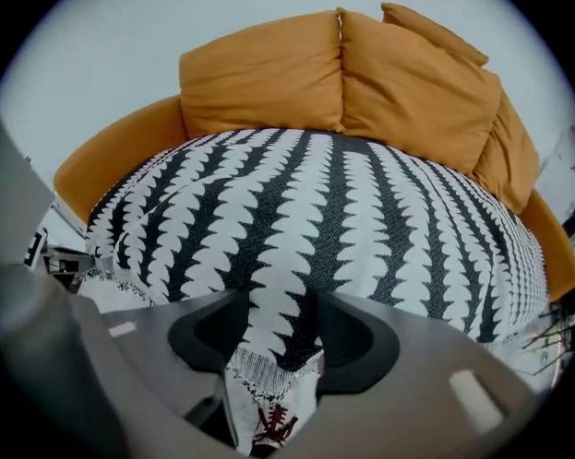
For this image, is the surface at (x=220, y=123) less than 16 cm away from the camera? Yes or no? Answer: No.
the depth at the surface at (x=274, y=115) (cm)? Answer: Approximately 31.1 cm.
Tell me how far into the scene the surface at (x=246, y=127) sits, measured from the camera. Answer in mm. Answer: 341 mm.
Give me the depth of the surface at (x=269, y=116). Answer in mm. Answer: Somewhere near 314 mm.
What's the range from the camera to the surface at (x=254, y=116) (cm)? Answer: 31.6 cm from the camera.
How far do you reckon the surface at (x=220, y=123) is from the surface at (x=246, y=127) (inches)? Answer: Approximately 3.5 in.
